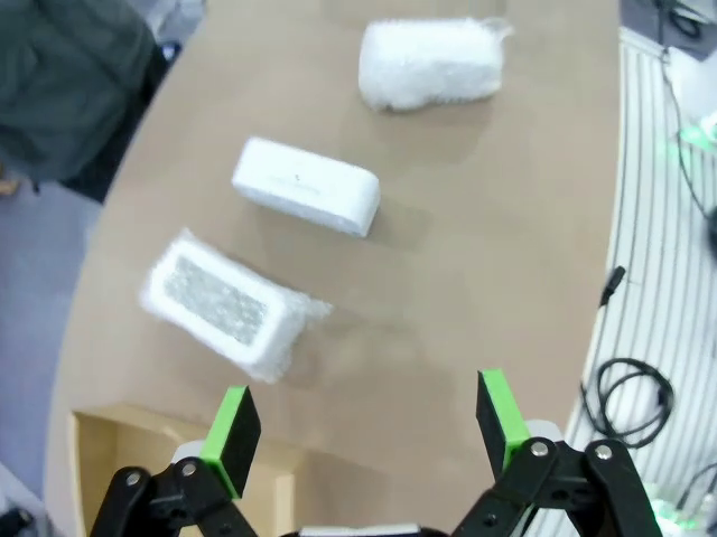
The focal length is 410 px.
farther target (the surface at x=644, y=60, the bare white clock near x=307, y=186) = The surface at x=644, y=60
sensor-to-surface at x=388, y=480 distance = 37.3 centimeters
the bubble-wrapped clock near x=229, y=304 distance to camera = 35.8 centimeters
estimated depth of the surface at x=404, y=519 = 36.4 centimeters
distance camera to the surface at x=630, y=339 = 50.0 centimeters
